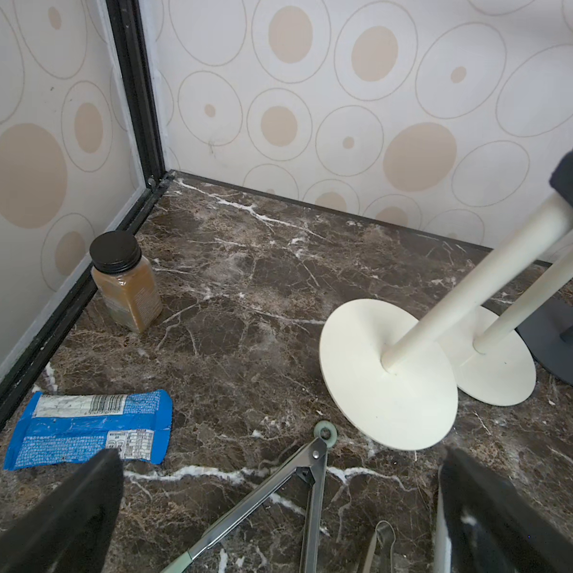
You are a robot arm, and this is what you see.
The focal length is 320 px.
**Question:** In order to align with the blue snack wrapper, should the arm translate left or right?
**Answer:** left

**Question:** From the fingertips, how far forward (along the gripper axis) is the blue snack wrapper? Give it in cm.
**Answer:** ~14.2 cm

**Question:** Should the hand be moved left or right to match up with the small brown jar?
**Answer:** left

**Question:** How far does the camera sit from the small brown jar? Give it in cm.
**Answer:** ~30.5 cm

